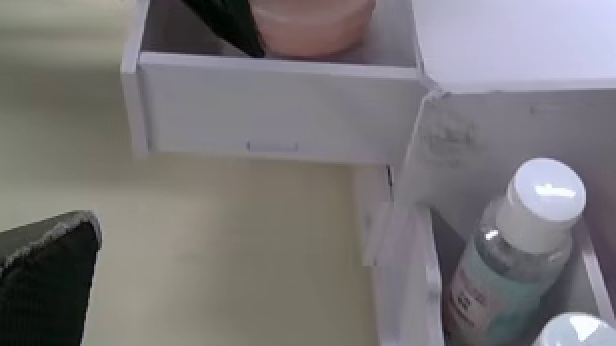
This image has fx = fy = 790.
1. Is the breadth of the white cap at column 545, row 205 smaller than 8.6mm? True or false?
false
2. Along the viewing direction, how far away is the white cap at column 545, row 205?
roughly 223mm
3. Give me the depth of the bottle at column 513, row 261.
roughly 237mm
